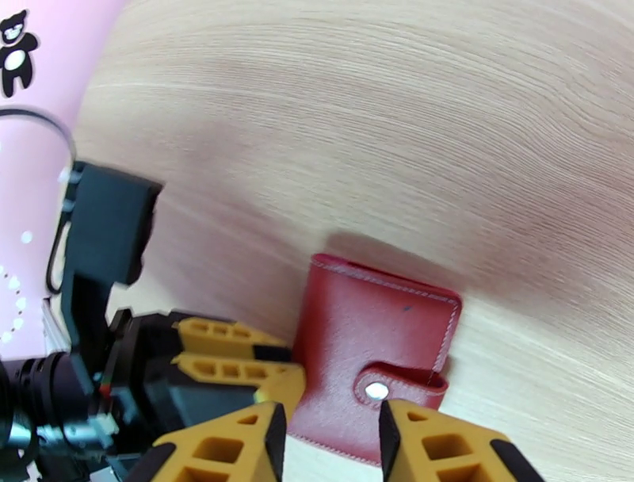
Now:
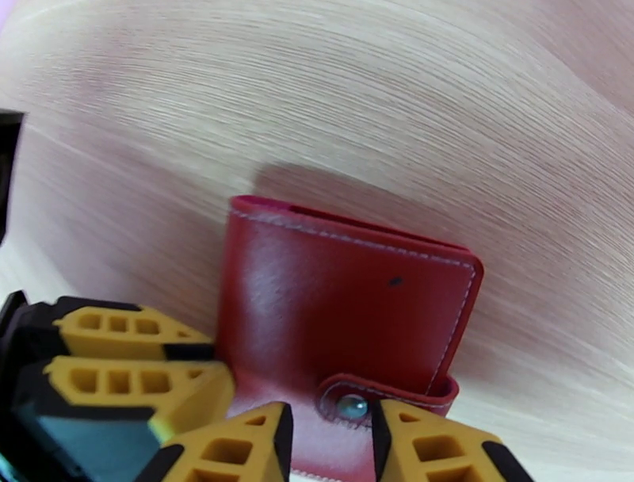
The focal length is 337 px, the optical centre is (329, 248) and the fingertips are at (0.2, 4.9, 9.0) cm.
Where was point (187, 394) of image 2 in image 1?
[278, 380]
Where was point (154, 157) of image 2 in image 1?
[263, 227]
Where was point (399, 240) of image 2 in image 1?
[410, 284]
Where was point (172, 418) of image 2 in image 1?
[269, 393]
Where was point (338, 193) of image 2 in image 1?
[384, 255]
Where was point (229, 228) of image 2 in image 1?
[310, 274]
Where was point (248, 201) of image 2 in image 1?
[324, 258]
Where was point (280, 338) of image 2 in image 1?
[336, 345]
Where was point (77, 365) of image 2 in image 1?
[198, 359]
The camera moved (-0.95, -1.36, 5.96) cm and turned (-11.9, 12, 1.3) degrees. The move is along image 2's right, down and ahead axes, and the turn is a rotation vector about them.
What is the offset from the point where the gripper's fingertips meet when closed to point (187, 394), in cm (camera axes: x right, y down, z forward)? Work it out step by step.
Same point in image 1: (278, 380)
Lens distortion: too large to triangulate
Depth by eye ~ 8.3 cm
Right of the camera ~ -4.1 cm
Down from the camera ~ 4.2 cm
From the fingertips = (right, down, depth) - fingertips = (-4.1, 4.2, 8.3) - (0.2, 4.9, 9.0) = (-4.3, -0.7, -0.7) cm
Would the fingertips close on that exact spot? maybe
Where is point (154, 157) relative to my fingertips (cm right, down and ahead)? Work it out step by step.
Same point in image 1: (263, 227)
Lens distortion: too large to triangulate
Depth by eye ~ 11.3 cm
Right of the camera ~ -6.8 cm
Down from the camera ~ -3.6 cm
From the fingertips = (right, down, depth) - fingertips = (-6.8, -3.6, 11.3) - (0.2, 4.9, 9.0) = (-7.0, -8.5, 2.3) cm
Would the fingertips close on that exact spot? no
